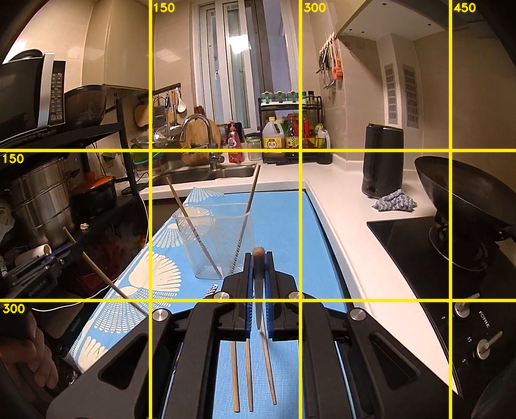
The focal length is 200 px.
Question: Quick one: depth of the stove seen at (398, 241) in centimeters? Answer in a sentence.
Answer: The depth of the stove seen at (398, 241) is 35.7 cm.

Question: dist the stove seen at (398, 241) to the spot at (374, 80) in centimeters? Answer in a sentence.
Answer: The estimated distance from the spot at (374, 80) to the stove seen at (398, 241) is 81.0 cm.

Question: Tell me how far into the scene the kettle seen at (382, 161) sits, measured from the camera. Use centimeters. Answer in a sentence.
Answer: Seen from the camera, the kettle seen at (382, 161) lies at a depth of 51.8 cm.

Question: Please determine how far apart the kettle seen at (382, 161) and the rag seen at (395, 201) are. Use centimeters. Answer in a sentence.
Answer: The straight-line distance between the kettle seen at (382, 161) and the rag seen at (395, 201) is 13.2 cm.

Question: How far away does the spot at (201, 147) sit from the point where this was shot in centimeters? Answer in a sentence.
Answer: Relative to the camera, the spot at (201, 147) sits at a depth of 117.3 cm.

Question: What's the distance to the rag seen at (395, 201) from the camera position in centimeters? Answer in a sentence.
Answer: Relative to the camera, the rag seen at (395, 201) sits at a depth of 49.5 cm.

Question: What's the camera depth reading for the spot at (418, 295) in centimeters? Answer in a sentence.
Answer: In this image, the depth of the spot at (418, 295) is roughly 22.0 cm.

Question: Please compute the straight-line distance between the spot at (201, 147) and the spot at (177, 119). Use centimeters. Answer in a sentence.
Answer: A straight line from the spot at (201, 147) to the spot at (177, 119) would be 36.4 cm long.

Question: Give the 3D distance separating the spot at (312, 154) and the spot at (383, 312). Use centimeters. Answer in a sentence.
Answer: As the crow flies, the spot at (312, 154) to the spot at (383, 312) is 106.9 cm.

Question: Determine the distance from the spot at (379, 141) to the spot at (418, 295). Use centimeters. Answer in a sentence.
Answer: The distance separating the spot at (379, 141) and the spot at (418, 295) is roughly 46.2 cm.

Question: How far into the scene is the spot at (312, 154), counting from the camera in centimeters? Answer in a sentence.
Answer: From the viewpoint of this photo, the spot at (312, 154) is 115.4 cm away.

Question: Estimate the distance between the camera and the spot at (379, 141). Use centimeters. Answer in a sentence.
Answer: The z-distance from the camera to the spot at (379, 141) is 49.9 cm.

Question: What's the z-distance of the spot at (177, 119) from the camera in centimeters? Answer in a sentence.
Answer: Along the camera's viewing axis, the spot at (177, 119) is 125.8 cm out.

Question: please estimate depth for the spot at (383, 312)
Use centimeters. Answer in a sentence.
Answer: Along the camera's viewing axis, the spot at (383, 312) is 21.8 cm out.

